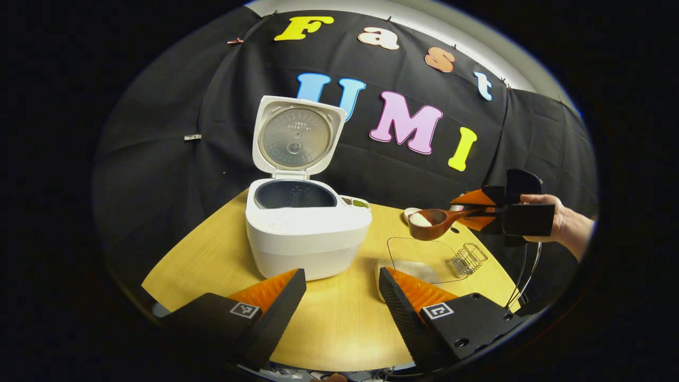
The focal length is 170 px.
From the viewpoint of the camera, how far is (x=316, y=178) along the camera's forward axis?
0.829 m

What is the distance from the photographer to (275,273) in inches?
10.63

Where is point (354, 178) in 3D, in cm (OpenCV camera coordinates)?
(7.0, -9.2, 83.5)

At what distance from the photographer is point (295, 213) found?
0.265 meters

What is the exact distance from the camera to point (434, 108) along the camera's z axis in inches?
26.60

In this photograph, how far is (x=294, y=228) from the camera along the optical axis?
241mm

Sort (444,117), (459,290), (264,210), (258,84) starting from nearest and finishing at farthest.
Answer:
(264,210)
(459,290)
(258,84)
(444,117)

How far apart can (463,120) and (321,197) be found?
36.26 inches

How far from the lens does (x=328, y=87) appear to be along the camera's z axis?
2.120ft

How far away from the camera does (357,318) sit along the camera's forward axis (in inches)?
10.03

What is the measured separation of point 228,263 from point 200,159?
28.33 inches

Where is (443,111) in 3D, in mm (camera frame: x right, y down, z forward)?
(548, -503, 679)

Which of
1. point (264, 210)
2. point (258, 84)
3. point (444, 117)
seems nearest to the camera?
point (264, 210)

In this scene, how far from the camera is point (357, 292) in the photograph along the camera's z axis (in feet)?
1.068

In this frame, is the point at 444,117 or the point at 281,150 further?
the point at 444,117

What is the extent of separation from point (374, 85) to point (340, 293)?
92.3 cm

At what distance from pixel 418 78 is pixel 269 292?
1.037 m

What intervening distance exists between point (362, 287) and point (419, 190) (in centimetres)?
69.6

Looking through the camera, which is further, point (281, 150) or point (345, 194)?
point (345, 194)

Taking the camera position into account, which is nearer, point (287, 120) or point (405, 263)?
point (287, 120)

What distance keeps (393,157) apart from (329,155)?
42.9cm

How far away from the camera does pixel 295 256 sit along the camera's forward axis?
25.7 centimetres

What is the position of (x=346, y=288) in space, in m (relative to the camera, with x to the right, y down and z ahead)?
(0.013, 0.243, 0.334)
